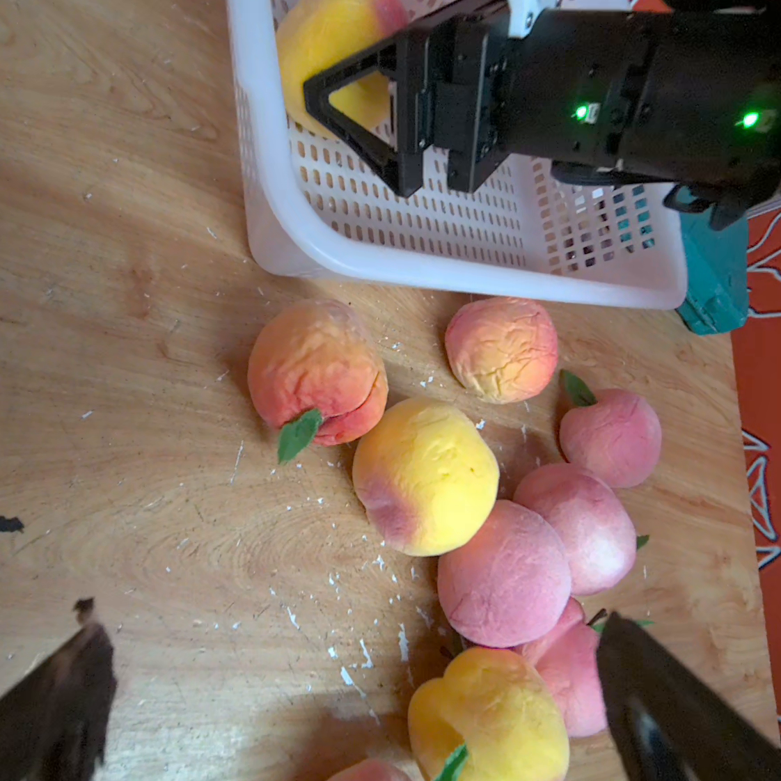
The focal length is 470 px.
Seen from the camera, would moving leftward make the gripper's sideways miss of the pink peach at (561, 492) worse?
Answer:
yes
To reach the green leaf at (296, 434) starting at the yellow peach at (426, 466), which would be the wrong way to move in the image, right or left?
Answer:
right
After mirroring the image top-to-bottom, on which side of the gripper, left or right, would the pink peach at (561, 492) sit?
Answer:
right
Suppose a pointer is wrongly resting on the green leaf instead of the yellow peach at (426, 466). To fix it, should it slide left or right in the picture?
Answer:
right
